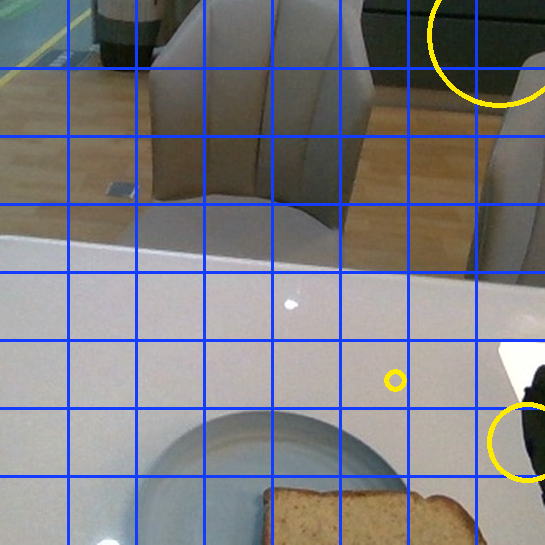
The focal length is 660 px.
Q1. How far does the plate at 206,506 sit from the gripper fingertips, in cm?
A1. I estimate 41 cm.

